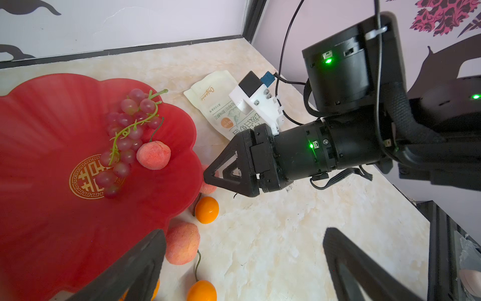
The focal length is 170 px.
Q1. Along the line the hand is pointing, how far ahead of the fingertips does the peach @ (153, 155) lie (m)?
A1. 0.127m.

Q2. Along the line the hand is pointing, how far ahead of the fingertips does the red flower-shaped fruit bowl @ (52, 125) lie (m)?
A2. 0.149m.

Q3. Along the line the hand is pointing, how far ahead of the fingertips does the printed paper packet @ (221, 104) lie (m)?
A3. 0.287m.

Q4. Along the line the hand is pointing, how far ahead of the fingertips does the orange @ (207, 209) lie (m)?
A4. 0.101m.

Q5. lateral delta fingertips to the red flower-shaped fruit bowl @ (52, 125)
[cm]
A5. 24.8cm to the left.

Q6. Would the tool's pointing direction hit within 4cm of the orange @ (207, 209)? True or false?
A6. False.

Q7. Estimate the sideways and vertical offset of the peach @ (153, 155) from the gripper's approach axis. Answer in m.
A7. 0.112m to the left; 0.021m down.

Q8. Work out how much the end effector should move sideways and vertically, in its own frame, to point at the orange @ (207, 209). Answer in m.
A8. 0.045m to the left; 0.085m down.

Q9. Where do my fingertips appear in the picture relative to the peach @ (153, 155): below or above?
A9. Below.

